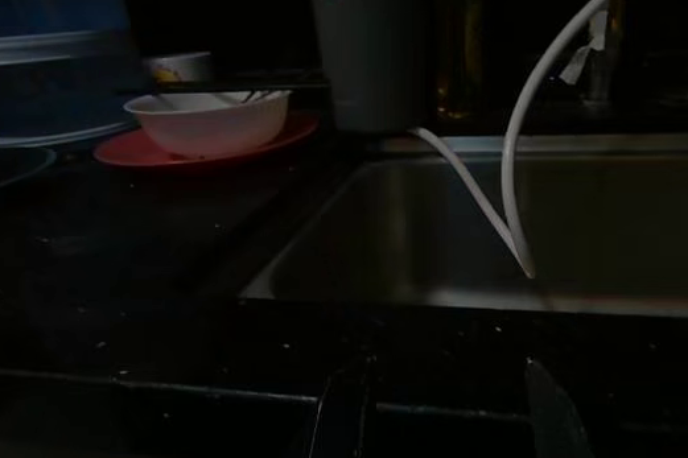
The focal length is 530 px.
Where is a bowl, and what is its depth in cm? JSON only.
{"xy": [213, 123], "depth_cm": 47.3}
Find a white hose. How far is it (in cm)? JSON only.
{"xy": [515, 234], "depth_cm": 46.7}
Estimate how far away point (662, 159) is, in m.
0.567
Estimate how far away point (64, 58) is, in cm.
58.6
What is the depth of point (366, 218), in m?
0.578
